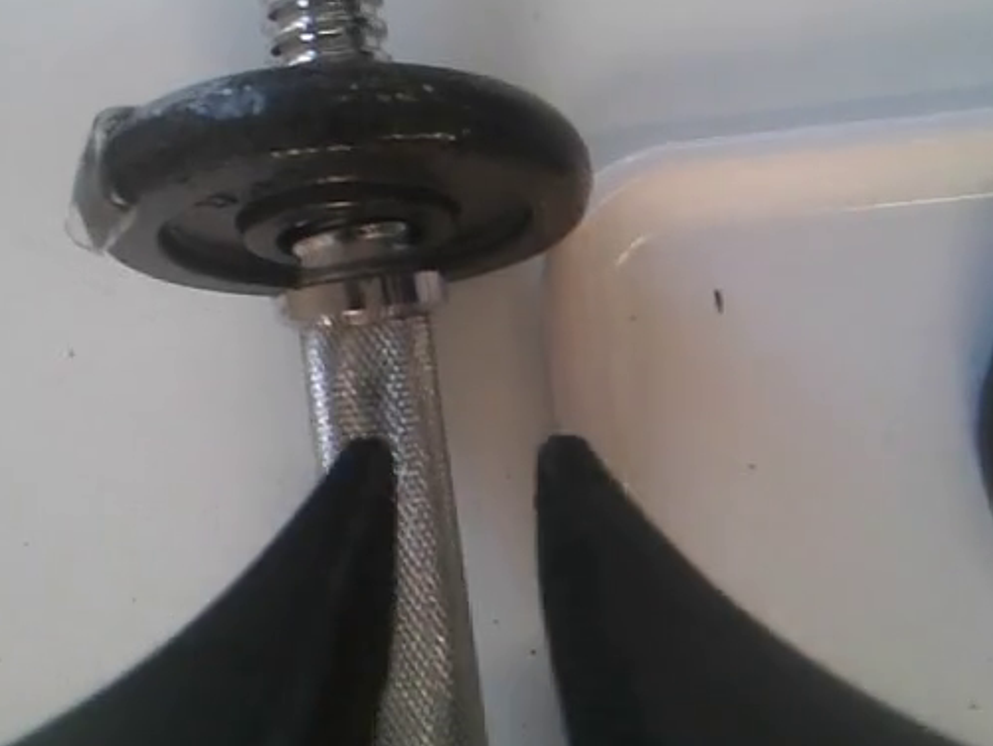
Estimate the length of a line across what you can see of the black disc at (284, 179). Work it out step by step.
Physical span ≈ 8.4 cm
Opposite edges: (75, 197), (586, 154)
Span in pixels = √((586 - 75)² + (197 - 154)²) = 513 px
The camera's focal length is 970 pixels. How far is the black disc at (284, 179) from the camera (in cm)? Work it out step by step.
Distance = focal length · physical span / span in pixels = 970 · 8.4 / 513 = 15.9 cm
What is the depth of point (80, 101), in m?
0.24
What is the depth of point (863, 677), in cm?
7.1
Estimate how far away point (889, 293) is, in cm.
21.2
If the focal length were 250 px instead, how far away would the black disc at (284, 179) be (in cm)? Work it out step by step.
Distance = focal length · physical span / span in pixels = 250 · 8.4 / 513 = 4.1 cm
